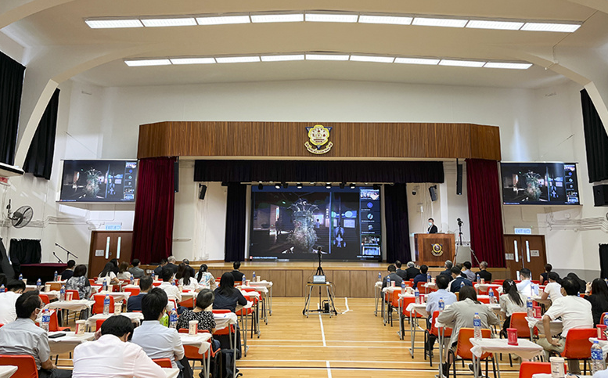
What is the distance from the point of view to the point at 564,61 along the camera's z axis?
394 inches

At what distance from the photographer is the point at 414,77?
13.3 metres

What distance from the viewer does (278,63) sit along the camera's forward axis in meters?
12.5

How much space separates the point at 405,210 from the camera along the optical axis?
1594 centimetres

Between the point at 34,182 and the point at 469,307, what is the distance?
39.2 ft

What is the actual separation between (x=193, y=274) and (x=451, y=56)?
916 cm

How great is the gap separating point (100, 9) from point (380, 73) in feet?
26.9

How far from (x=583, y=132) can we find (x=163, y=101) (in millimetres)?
13570

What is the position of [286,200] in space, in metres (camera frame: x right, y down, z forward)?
(-0.68, 0.46, 15.94)

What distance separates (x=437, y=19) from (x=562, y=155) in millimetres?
6931

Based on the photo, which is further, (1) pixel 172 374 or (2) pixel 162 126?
(2) pixel 162 126

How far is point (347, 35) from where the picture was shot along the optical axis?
10.6m

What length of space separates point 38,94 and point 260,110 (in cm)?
630

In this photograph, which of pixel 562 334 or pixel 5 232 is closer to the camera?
pixel 562 334

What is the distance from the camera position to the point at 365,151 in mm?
12345

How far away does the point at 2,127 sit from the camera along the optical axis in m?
9.80

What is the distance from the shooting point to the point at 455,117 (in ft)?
44.6

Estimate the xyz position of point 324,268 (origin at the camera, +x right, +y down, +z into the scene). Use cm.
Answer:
(62, 242, 1239)

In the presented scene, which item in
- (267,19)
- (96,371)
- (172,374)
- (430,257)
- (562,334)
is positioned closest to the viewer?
(96,371)

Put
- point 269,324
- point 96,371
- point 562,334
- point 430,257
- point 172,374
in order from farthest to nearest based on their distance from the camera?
point 430,257
point 269,324
point 562,334
point 172,374
point 96,371

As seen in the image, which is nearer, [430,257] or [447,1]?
[447,1]

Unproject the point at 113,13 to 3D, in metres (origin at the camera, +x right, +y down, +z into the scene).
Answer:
(-4.34, -3.99, 9.19)

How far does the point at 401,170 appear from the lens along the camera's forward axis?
12994 millimetres
